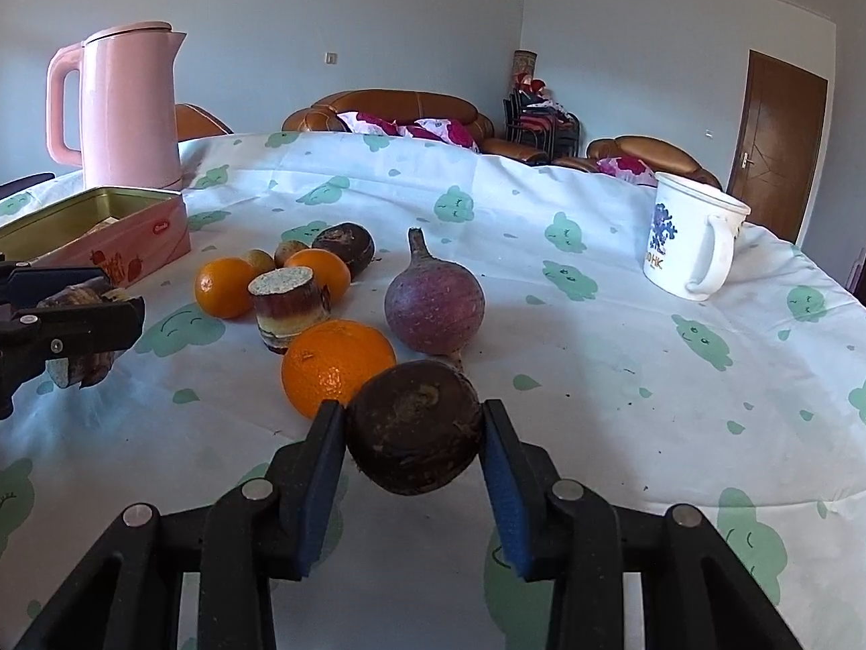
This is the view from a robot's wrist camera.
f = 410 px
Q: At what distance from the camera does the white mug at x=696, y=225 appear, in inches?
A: It's 10.7 in away.
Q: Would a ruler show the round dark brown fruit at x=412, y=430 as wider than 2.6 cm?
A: yep
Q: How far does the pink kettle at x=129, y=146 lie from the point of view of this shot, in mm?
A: Around 375 mm.
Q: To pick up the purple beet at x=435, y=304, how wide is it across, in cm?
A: Close to 4.6 cm.
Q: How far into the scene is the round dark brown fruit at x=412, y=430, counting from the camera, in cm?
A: 10.2 cm, roughly.
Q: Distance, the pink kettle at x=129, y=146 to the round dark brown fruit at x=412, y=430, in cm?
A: Straight line: 47.9 cm.
